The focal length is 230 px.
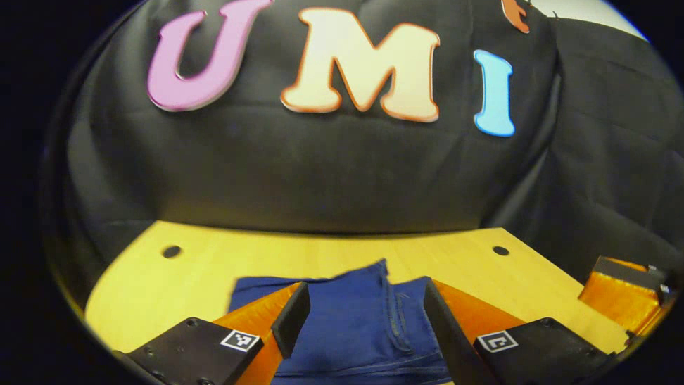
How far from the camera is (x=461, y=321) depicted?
0.259 ft

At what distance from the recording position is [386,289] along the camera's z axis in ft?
1.145

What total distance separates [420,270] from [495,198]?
37.1 cm

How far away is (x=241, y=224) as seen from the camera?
0.510 meters

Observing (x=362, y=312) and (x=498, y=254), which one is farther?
(x=498, y=254)

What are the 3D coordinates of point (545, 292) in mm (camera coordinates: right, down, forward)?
(450, 262, 301)

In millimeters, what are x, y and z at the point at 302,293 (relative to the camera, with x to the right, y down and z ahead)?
(-27, 73, 131)

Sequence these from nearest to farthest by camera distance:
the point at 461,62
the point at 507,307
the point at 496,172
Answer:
the point at 507,307, the point at 461,62, the point at 496,172

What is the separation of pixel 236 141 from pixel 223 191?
0.441ft

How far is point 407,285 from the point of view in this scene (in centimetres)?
36.2

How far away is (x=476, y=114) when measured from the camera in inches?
17.74

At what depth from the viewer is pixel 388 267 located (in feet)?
1.421

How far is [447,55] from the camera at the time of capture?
1.258 feet

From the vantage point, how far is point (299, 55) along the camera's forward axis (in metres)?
0.356

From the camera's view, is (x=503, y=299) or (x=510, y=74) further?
(x=510, y=74)

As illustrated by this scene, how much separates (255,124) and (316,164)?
0.157m

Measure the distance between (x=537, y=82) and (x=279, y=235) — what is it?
0.928 m

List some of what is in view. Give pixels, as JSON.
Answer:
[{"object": "smooth wooden table", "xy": [153, 289]}]
